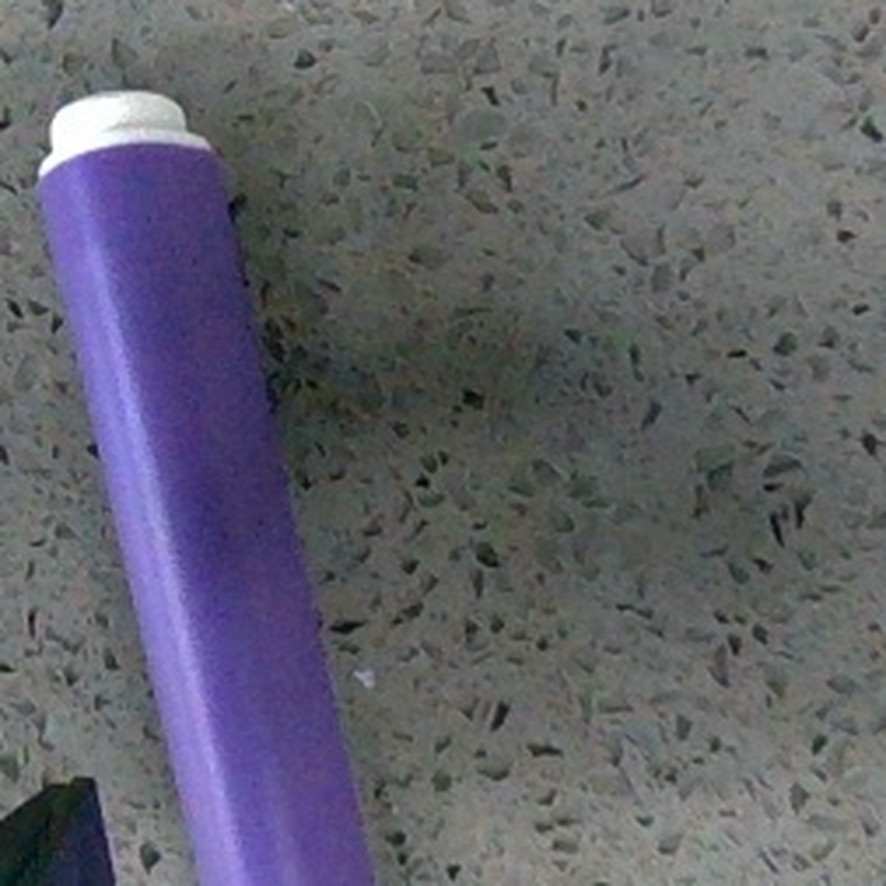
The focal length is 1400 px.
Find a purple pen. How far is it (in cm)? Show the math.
Pixel: (131, 183)
Edge pixels: (173, 755), (337, 718)
Size in pixels = sqrt((337 - 173)**2 + (755 - 718)**2) = 168 px
True size ~ 1.4 cm
Distance = focal length * true size / size in pixels = 1400 * 1.4 / 168 = 11.7 cm
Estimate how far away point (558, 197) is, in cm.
13.5
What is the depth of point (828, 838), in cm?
13.8
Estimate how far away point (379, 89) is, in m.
0.13
